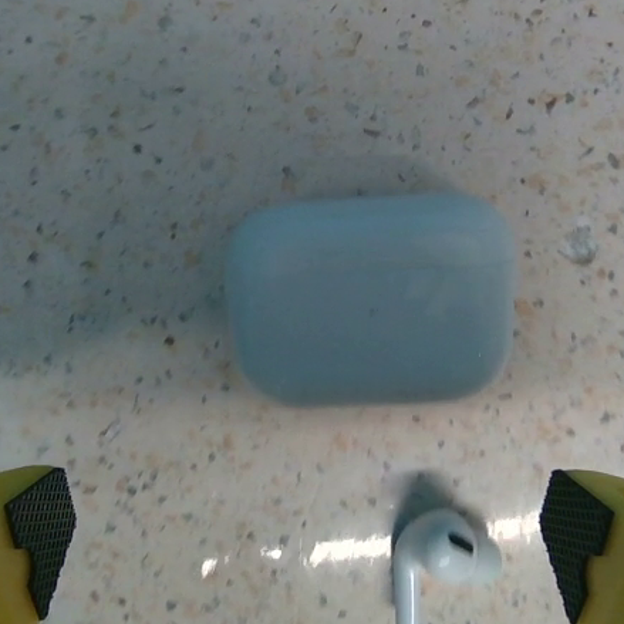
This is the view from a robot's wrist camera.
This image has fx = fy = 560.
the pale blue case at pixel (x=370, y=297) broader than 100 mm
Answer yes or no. No
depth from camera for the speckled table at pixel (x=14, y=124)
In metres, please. It's roughly 0.129 m from the lens.
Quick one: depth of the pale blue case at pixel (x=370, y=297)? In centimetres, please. Estimated at 11.0 cm.
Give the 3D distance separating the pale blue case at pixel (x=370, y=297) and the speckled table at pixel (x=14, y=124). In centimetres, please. Roughly 9.3 cm in a straight line.
